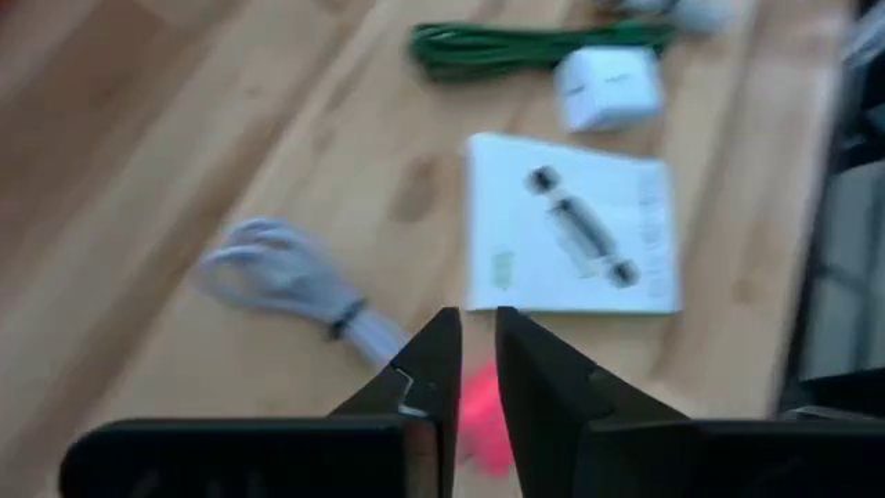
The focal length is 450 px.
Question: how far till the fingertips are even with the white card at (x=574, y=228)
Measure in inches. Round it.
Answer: 5 in

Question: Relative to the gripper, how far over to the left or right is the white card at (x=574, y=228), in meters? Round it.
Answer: right 0.05 m

